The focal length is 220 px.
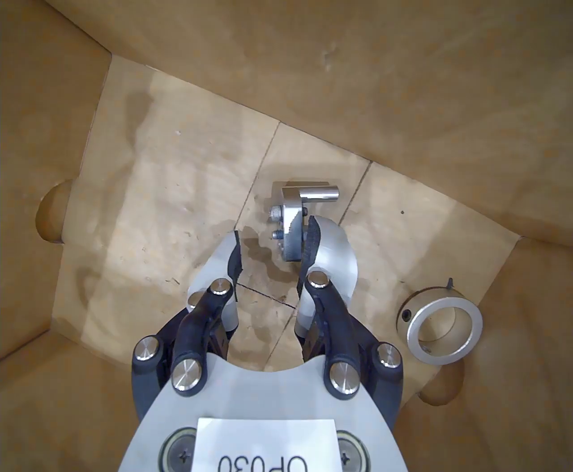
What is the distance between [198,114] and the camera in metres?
0.521

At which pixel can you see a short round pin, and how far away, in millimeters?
(320, 193), 459 millimeters

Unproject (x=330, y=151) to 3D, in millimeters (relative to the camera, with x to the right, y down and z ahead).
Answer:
(136, -193, 521)

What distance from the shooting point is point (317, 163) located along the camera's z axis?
527 mm

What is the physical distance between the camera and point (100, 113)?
20.99 inches

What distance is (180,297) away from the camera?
60.4 centimetres

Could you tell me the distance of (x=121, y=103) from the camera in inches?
20.69

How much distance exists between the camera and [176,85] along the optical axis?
51.1cm

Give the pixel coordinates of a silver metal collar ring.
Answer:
(474, 326)

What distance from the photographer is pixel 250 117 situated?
1.695ft

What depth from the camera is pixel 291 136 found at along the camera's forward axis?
520 millimetres
